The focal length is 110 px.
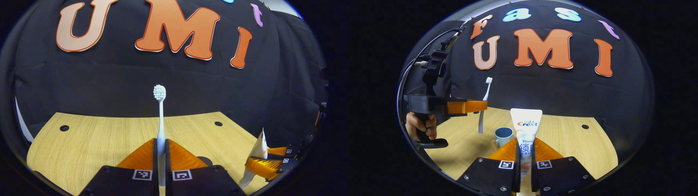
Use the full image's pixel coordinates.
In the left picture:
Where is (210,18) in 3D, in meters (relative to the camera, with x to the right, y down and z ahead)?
(0.204, -0.453, 0.409)

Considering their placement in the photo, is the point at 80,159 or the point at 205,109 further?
the point at 205,109

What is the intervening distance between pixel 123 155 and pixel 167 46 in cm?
54.5

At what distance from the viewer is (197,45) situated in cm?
47.7

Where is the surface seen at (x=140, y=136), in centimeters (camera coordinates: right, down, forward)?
(-15.2, 20.8, 48.0)

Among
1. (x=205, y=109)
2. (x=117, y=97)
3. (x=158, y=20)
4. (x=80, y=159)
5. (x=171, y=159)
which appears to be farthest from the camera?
(x=205, y=109)

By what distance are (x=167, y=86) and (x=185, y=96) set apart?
136mm

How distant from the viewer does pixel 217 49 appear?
1.722ft

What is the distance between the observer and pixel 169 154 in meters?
0.097

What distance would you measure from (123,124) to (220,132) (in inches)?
21.35

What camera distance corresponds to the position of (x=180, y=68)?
20.59 inches

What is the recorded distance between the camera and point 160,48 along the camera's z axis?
434mm

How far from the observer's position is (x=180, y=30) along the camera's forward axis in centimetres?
41.1

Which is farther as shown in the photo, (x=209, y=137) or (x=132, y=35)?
(x=209, y=137)

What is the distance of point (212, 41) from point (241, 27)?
303 millimetres

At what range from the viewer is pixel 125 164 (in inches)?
2.75

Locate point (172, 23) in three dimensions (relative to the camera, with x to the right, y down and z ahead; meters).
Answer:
(0.002, -0.359, 0.382)

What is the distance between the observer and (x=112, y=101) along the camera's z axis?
19.33 inches

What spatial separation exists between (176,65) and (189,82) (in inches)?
4.94

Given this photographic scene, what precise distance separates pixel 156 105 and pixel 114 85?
0.838 ft

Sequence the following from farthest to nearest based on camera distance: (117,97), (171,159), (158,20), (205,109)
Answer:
(205,109)
(117,97)
(158,20)
(171,159)

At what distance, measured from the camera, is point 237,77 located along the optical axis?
70.3 centimetres

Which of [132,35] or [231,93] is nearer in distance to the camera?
[132,35]
